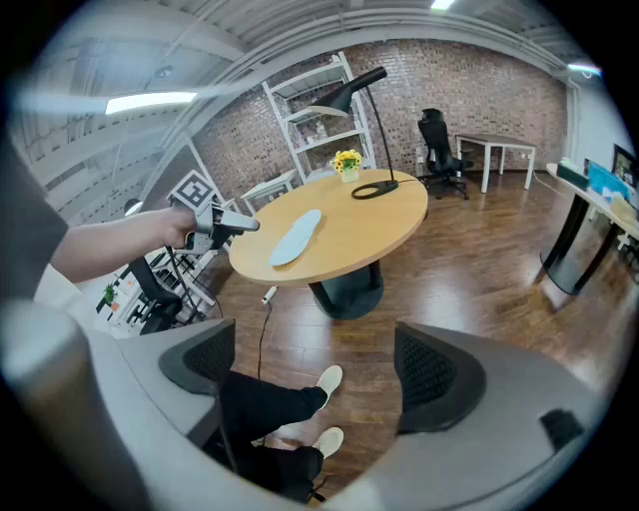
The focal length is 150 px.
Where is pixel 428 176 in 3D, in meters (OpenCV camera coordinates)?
(2.068, -1.414, 2.269)

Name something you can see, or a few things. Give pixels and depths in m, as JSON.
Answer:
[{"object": "table", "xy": [344, 235], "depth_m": 0.477}, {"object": "slipper", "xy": [295, 237], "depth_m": 0.561}]

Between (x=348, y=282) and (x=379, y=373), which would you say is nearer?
(x=379, y=373)

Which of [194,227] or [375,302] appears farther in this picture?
[375,302]

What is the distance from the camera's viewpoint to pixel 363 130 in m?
1.590

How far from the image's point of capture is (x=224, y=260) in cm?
248.0

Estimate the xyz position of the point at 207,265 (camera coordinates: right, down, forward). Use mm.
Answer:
(-2212, 288, 2589)

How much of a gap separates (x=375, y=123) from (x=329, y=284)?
8.666ft

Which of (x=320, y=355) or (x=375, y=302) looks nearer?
(x=320, y=355)

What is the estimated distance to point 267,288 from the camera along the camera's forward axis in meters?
1.596

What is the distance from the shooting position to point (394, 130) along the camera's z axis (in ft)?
6.414

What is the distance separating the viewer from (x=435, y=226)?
4.714 ft

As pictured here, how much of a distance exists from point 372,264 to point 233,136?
3.396 m

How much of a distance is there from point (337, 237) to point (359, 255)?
0.390 feet

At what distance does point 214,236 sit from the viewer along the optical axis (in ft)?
0.948

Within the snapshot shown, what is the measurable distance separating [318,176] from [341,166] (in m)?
1.555

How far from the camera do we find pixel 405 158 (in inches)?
86.98

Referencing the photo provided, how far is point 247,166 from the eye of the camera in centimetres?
269.5
